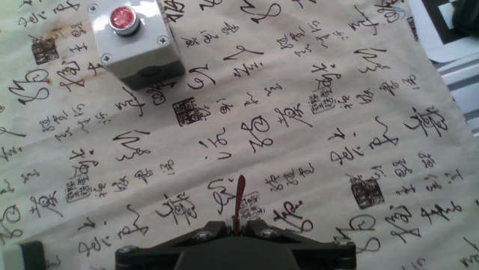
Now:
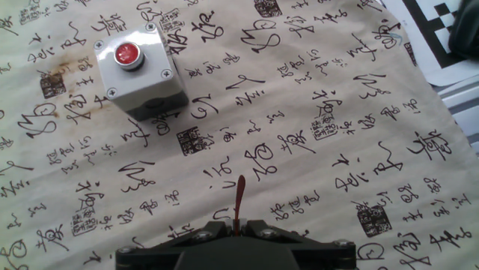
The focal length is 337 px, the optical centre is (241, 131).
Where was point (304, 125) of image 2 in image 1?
[301, 98]
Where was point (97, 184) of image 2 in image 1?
[91, 152]
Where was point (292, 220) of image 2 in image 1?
[286, 191]
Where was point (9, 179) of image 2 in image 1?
[1, 145]
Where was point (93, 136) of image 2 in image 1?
[87, 103]
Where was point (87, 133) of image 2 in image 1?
[80, 101]
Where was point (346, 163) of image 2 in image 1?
[342, 137]
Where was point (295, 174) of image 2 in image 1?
[291, 147]
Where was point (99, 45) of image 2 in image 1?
[93, 9]
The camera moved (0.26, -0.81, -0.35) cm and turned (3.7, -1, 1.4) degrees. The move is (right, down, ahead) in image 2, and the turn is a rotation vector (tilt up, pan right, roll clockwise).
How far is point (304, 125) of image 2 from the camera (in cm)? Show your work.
In image 1: (301, 98)
Lens distortion: small
Without the rotation = (301, 98) rotated by (-3.7, 1, -1.4) degrees = (306, 118)
Parallax in y = 118 - 125 = -7 px, too small to triangulate
Depth by eye ≈ 41.9 cm
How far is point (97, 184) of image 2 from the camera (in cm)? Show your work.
In image 1: (91, 152)
Lens distortion: small
Without the rotation = (91, 152) rotated by (-3.7, 1, -1.4) degrees = (98, 177)
Parallax in y = 177 - 184 = -7 px, too small to triangulate
Depth by eye ≈ 41.3 cm
